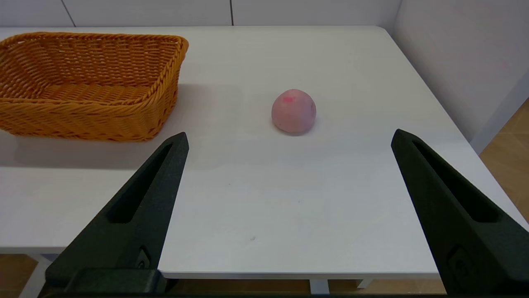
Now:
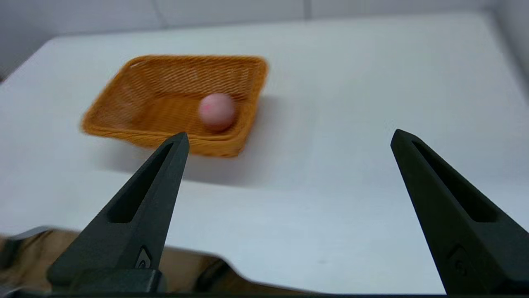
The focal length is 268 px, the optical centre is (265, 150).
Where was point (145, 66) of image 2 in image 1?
[36, 43]
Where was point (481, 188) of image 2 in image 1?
hidden
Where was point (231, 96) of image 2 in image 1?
[146, 82]
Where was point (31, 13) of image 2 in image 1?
out of view
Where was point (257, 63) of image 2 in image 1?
[176, 41]
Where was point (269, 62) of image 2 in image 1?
[191, 57]
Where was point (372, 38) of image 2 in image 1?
[292, 42]
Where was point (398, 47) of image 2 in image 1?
[315, 49]
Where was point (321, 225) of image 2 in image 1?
[246, 200]
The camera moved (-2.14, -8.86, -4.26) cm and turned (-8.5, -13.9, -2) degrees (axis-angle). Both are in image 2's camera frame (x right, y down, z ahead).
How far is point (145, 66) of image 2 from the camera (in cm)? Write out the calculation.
Match in image 1: (36, 43)
Lens distortion: small
Without the rotation = (36, 43) rotated by (8.5, 13.9, 2) degrees = (124, 9)
Parallax in y = 9 − 66 = -57 px
Pixels from centre = 9 − 150 = -141 px
Depth = (focal length × move down − pixels from centre × move ahead) / parallax = (268 × (-8.86) − (-141) × (-4.26)) / (-57) = (-2374.48 − 600.66) / (-57) = -2975.14 / (-57) = 52.2 cm
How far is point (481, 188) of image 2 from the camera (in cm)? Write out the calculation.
Match in image 1: hidden, so can't triangulate
Estimated depth ≈ 34.9 cm
